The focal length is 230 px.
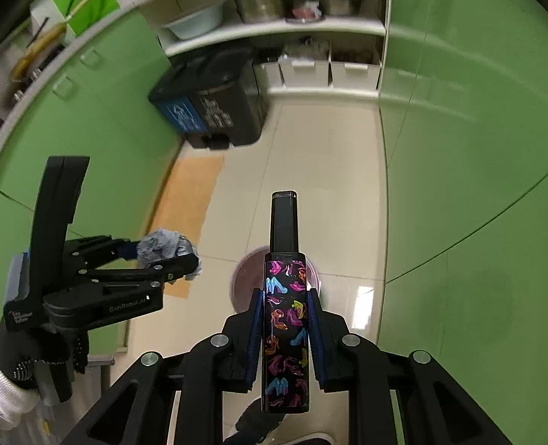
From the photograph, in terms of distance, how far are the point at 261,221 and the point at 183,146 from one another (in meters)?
0.614

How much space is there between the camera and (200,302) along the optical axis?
750 millimetres

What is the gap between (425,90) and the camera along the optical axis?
0.330 meters

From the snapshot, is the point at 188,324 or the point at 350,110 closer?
the point at 188,324

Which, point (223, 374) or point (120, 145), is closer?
point (223, 374)

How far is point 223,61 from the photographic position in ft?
2.247

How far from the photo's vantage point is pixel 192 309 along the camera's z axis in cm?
74.6

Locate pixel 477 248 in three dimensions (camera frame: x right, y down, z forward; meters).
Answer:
(0.222, 0.023, 0.180)

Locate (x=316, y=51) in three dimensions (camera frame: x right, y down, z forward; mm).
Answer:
(177, -773, 815)

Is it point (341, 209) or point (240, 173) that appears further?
point (240, 173)

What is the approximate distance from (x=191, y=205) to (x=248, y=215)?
26.5cm

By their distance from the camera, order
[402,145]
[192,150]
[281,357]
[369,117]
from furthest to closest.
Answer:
[192,150]
[369,117]
[402,145]
[281,357]

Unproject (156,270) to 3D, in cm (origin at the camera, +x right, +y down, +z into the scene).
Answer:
(-9.0, 3.5, 15.8)

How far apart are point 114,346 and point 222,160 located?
0.920 metres

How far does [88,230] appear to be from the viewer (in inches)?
23.37

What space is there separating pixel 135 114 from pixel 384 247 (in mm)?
1040

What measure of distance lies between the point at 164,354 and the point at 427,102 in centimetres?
107.9

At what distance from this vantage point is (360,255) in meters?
0.697

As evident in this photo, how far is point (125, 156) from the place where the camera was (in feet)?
2.375

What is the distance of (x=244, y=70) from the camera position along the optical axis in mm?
685

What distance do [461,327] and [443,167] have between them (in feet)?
0.781

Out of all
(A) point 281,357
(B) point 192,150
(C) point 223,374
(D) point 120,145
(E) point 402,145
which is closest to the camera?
(C) point 223,374

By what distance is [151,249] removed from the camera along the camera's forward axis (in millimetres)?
190
